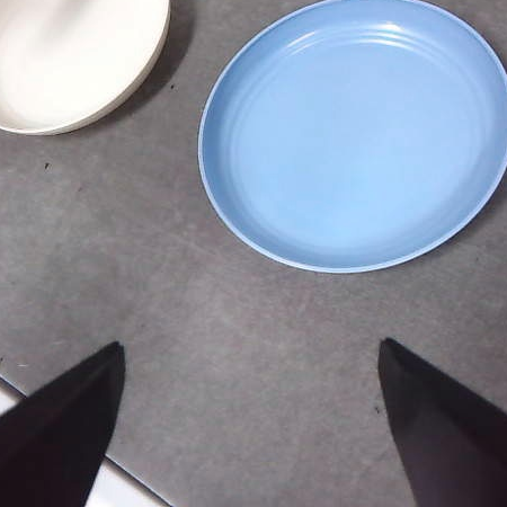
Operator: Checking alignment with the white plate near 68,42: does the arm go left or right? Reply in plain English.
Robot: To grasp the white plate near 68,42, the jaws have to slide left.
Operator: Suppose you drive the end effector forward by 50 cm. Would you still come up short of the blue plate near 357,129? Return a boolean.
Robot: false
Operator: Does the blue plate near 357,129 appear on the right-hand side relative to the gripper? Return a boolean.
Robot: true
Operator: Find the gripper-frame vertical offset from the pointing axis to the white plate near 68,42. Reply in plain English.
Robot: The TCP, moving up or down in the tool frame to center on the white plate near 68,42, needs to go 3 in up.
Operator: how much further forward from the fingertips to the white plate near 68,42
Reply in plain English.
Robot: For the fingertips to be even with the white plate near 68,42, the arm must advance 15 in.
